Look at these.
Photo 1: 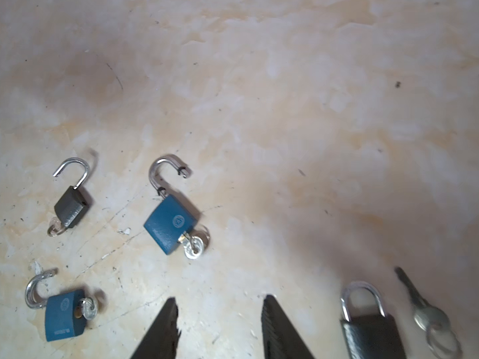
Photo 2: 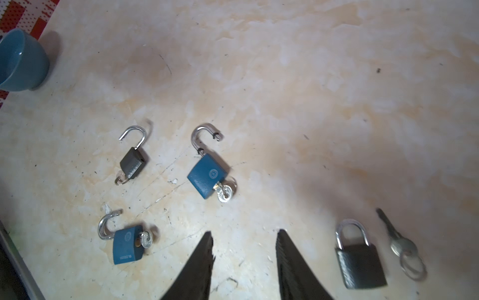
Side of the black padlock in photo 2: right.
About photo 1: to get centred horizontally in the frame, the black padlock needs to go left.
